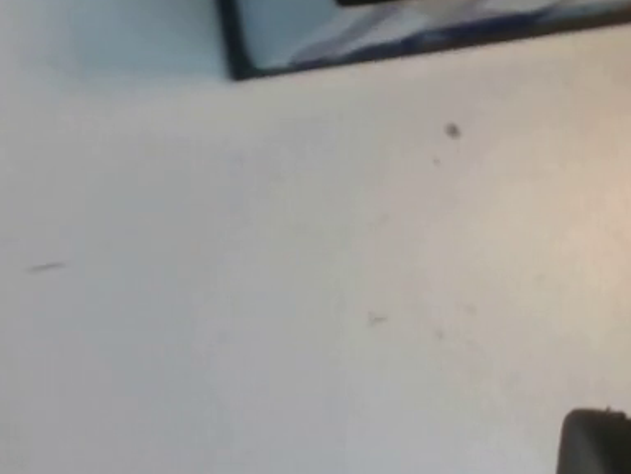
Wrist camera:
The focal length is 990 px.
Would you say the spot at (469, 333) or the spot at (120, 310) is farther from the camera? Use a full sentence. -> Comparing the spot at (469, 333) with the spot at (120, 310), the object at greater depth is the spot at (469, 333).
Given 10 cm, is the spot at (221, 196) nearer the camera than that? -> No
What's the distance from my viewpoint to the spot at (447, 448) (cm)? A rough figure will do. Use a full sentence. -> In camera coordinates, the spot at (447, 448) has a depth of 19 cm.
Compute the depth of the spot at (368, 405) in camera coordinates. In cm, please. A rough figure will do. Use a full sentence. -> The spot at (368, 405) sits 18 cm from the camera.
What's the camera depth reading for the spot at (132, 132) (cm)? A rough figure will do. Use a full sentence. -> From where the picture was taken, the spot at (132, 132) is about 18 cm away.
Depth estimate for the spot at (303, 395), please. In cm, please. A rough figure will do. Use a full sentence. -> The estimated depth of the spot at (303, 395) from the camera is 18 cm.
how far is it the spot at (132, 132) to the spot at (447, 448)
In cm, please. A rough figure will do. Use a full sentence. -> The spot at (132, 132) and the spot at (447, 448) are 8 cm apart.
